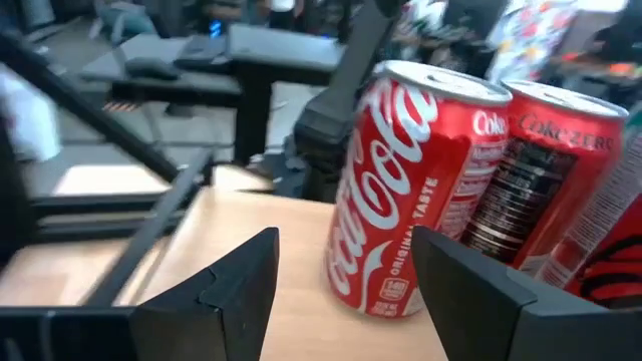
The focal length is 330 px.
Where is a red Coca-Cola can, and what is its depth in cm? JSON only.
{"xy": [428, 140], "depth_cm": 12.6}
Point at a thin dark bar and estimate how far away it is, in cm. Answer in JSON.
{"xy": [107, 289], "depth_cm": 12.7}
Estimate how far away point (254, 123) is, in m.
0.837
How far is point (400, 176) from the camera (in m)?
0.136
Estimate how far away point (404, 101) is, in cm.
13.0
